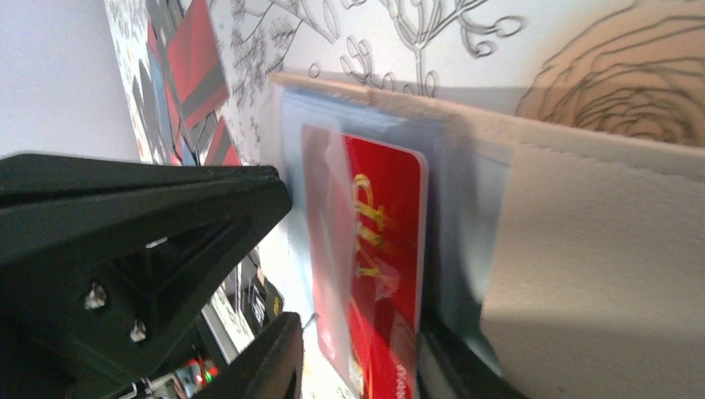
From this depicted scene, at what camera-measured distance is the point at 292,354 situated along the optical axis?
0.082m

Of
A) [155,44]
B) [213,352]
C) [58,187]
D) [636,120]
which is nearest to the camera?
[636,120]

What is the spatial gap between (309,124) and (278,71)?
30 millimetres

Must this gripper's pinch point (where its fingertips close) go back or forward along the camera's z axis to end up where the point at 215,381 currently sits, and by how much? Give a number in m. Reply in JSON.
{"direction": "back", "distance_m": 0.036}

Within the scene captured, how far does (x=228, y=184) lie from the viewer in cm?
11.5

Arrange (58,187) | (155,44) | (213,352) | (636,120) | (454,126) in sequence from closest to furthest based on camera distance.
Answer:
1. (636,120)
2. (454,126)
3. (58,187)
4. (155,44)
5. (213,352)

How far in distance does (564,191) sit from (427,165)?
28 mm

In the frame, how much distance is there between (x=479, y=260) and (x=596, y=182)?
3.0 cm

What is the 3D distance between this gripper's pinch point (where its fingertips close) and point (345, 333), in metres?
0.033

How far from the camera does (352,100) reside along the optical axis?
10.0cm

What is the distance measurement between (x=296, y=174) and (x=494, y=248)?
0.079m

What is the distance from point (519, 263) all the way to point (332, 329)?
87 mm

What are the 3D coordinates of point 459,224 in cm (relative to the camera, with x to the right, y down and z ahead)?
(2.4, 0.5, 8.1)

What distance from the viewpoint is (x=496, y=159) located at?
0.069m

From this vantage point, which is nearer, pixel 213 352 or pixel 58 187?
pixel 58 187

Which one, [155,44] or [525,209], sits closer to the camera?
[525,209]

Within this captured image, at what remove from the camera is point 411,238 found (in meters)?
0.083

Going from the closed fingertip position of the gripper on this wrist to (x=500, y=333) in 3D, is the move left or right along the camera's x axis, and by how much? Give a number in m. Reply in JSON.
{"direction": "right", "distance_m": 0.030}

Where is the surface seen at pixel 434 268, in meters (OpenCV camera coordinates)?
(0.020, 0.016, 0.090)

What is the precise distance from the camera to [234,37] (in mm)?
155

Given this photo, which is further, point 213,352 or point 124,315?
point 213,352

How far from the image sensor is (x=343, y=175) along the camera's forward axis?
103mm

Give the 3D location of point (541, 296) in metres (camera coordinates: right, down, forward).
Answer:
(0.036, 0.018, 0.068)

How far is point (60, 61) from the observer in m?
0.483

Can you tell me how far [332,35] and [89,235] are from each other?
0.272 feet

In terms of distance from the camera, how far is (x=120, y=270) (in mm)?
116

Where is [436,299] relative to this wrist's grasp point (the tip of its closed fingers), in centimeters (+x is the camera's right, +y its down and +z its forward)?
(1.9, -0.9, -0.4)
